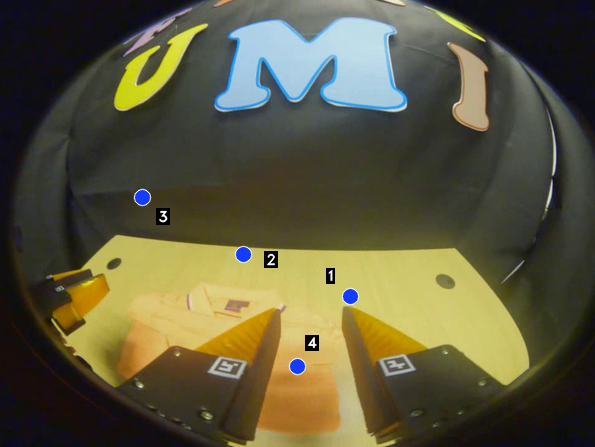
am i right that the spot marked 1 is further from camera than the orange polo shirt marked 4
Yes

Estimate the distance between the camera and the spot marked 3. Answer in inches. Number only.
15.7

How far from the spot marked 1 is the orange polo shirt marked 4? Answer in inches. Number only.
7.3

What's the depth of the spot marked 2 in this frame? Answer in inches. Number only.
17.9

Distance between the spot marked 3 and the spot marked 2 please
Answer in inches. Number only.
13.0

